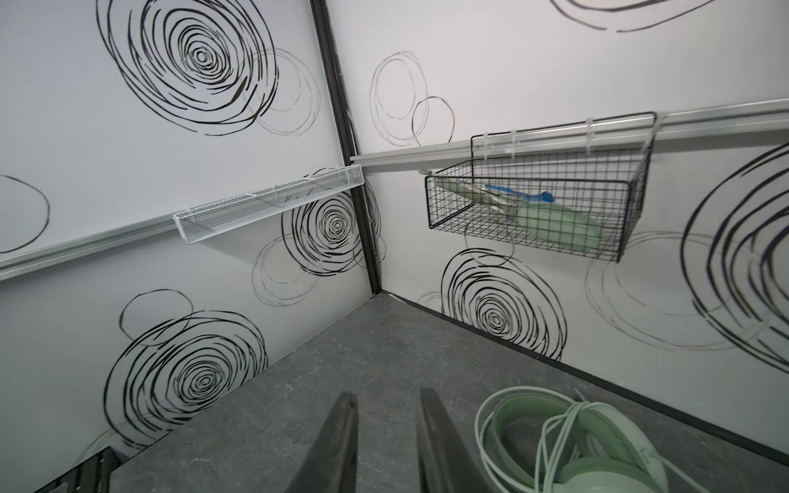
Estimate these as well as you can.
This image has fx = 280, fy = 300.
> The mint headset seen at [614, 463]: nearer than 170 millimetres to the end effector's fingertips? Yes or no?
No
